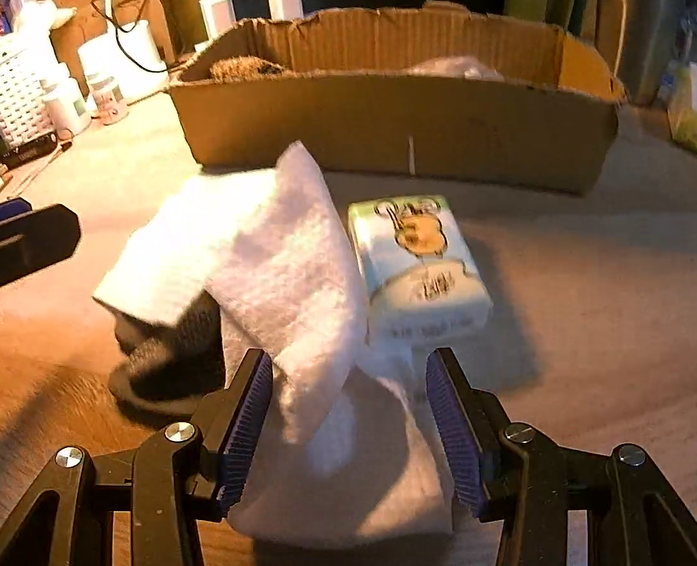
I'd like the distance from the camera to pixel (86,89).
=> 35.5 centimeters
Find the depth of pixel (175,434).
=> 7.6 centimeters
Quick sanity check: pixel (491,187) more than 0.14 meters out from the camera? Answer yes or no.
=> Yes
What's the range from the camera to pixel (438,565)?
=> 10.5 centimeters
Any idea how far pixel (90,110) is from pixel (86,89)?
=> 6.6 centimeters
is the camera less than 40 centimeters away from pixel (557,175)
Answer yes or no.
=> Yes
